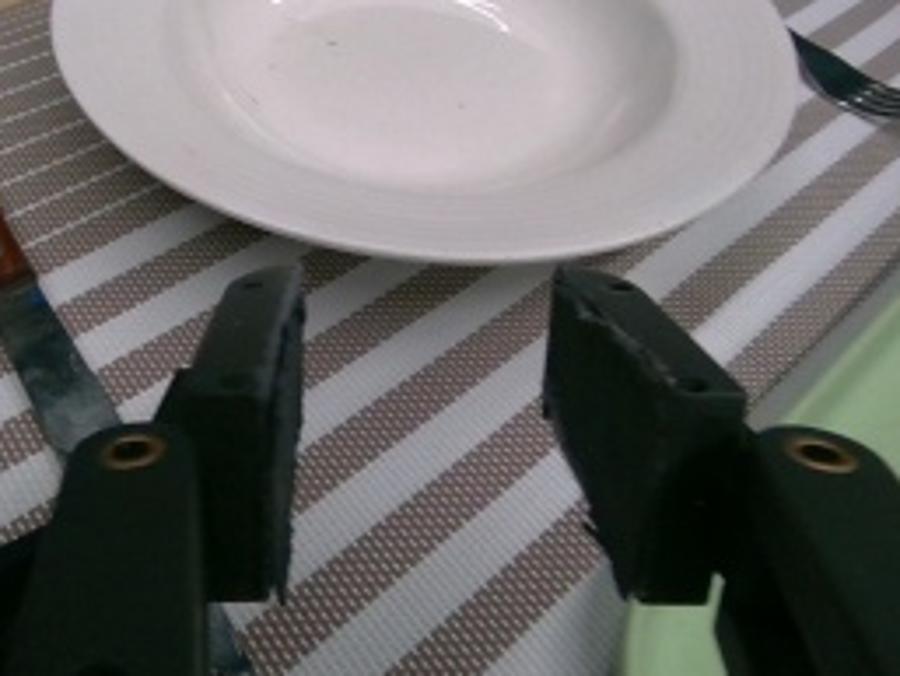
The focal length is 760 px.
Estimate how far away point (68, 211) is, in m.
0.206
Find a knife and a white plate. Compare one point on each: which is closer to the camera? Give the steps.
Knife: at (75, 408), depth ~ 16.6 cm
White plate: at (418, 54), depth ~ 24.7 cm
Depths: 16.6 < 24.7
Closer: knife
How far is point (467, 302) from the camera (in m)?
0.194
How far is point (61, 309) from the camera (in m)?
0.186
